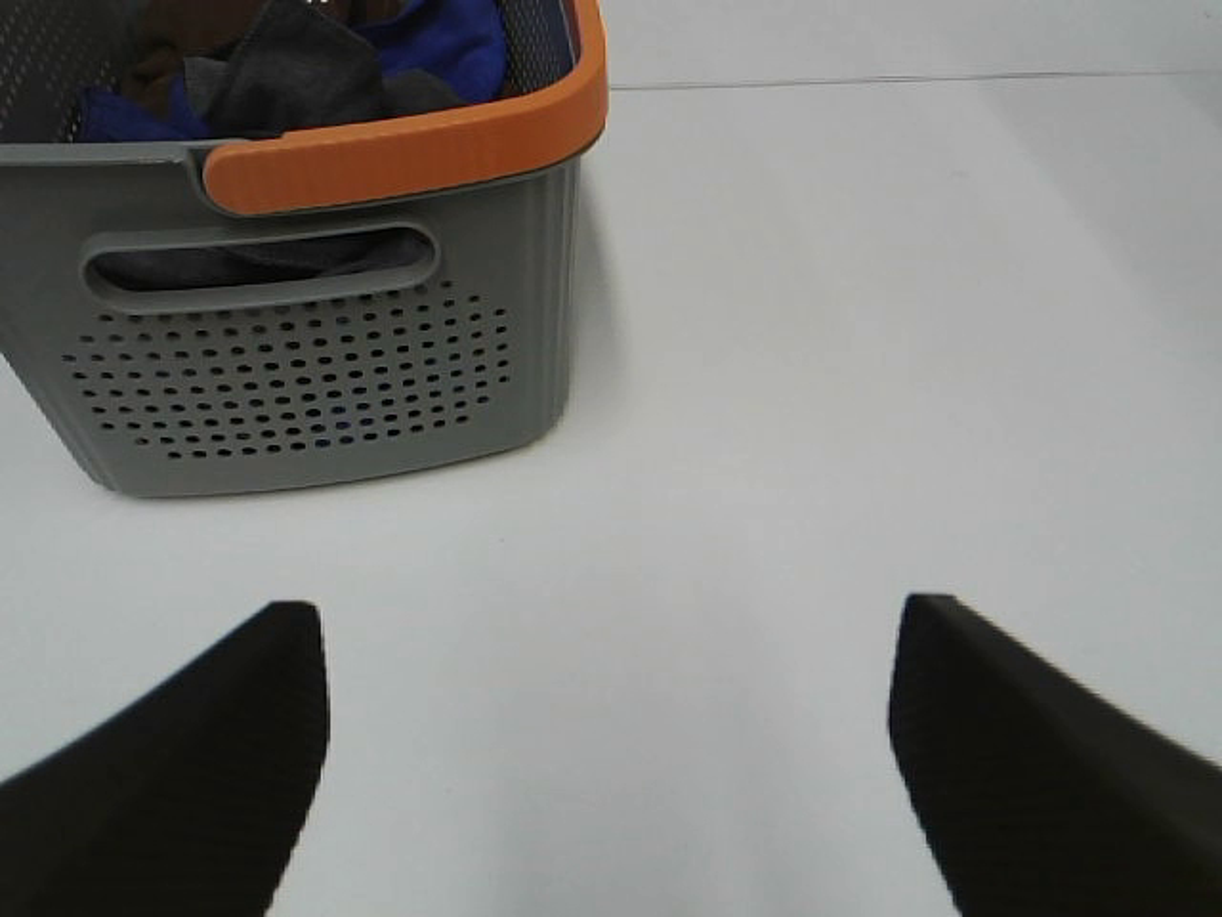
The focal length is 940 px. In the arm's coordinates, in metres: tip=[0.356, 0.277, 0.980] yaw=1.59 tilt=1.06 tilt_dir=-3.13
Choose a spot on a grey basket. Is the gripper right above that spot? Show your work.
Grey basket: at (298, 383)
Going straight down, the gripper lands: below the image
Error right in the image ≈ -0.119 m
Error up in the image ≈ 0.204 m
Image right, in the arm's axes = (cos(yaw), sin(yaw)) = (cos(1.59), sin(1.59)) = (-0.019, 1.000)
Image up, in the arm's axes = (-sin(yaw), cos(yaw)) = (-1.000, -0.019)
Move = error right * image right + error up * image up = -0.119 * (-0.019, 1.000) + 0.204 * (-1.000, -0.019) = (-0.202, -0.123) m
New position = tip + move = (0.356, 0.277) + (-0.202, -0.123) = (0.154, 0.154) m
Length of the move = sqrt((-0.202)^2 + (-0.123)^2) = 0.237 m
Lined up (within 0.02 m)? 0.237 >= 0.02, so no
